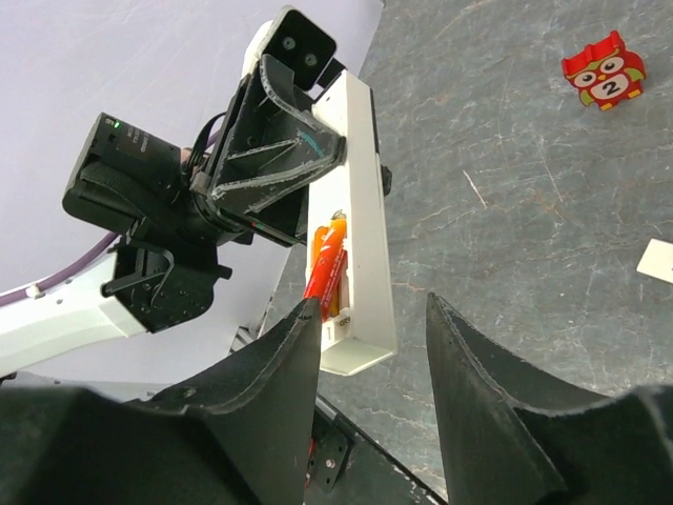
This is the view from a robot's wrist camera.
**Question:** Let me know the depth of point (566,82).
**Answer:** 45.8 centimetres from the camera.

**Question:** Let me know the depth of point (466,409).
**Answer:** 8.0 centimetres from the camera.

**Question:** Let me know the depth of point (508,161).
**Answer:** 48.7 centimetres from the camera.

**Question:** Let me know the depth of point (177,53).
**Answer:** 74.6 centimetres from the camera.

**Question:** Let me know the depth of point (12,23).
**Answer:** 64.1 centimetres from the camera.

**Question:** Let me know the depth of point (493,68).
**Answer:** 55.2 centimetres from the camera.

